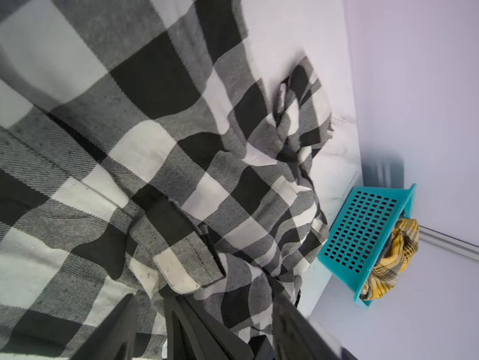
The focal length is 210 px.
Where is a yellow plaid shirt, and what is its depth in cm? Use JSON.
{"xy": [397, 255], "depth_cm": 53.5}
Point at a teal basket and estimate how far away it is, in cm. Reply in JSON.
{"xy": [364, 229], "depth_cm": 46.4}
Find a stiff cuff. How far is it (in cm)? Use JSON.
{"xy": [188, 261], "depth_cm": 15.7}
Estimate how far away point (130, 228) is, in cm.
16.7
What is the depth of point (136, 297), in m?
0.190
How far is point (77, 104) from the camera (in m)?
0.118
